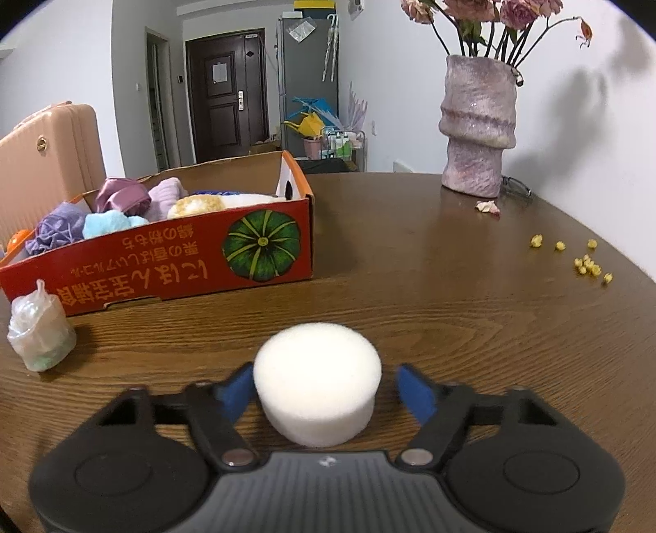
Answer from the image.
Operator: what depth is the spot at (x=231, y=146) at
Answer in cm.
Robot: 407.2 centimetres
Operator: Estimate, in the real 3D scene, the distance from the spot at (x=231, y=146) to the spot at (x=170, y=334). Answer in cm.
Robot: 470.0 centimetres
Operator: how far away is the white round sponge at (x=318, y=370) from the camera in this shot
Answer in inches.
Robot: 4.8 inches
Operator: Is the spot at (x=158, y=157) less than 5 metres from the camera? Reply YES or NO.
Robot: YES
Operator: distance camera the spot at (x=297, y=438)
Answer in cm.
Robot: 12.1 centimetres
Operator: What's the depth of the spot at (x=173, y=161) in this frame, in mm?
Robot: 3191 millimetres
